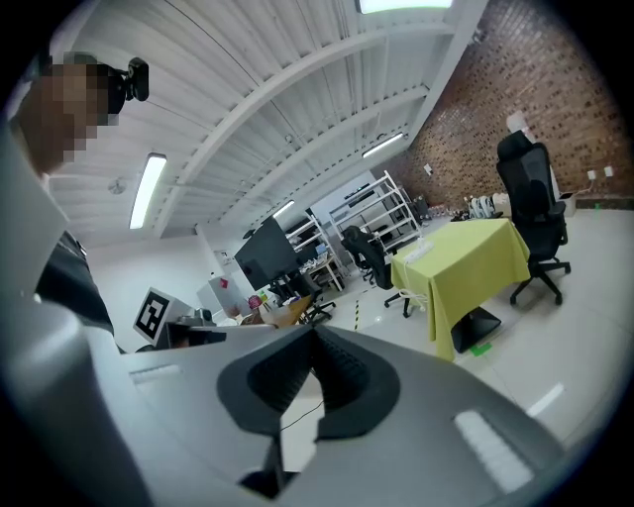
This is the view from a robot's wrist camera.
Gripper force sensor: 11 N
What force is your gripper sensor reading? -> It reads 11 N.
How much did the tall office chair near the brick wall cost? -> I can't tell from the photo.
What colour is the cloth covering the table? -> The tablecloth is yellow-green.
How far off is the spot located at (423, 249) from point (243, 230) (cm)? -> 452 cm
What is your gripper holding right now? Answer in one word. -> Nothing
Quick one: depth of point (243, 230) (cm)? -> 426 cm
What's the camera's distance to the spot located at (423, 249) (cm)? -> 83 cm
